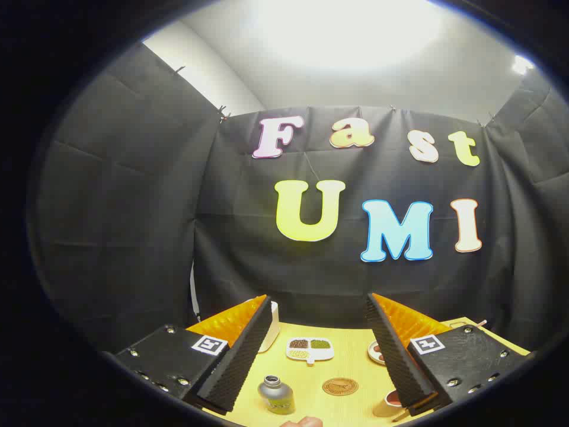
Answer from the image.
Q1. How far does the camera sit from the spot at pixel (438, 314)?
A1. 55.9 centimeters

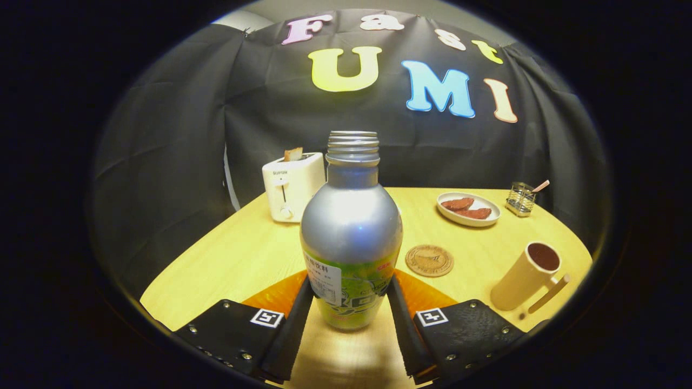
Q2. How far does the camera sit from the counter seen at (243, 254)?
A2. 30.8 centimeters

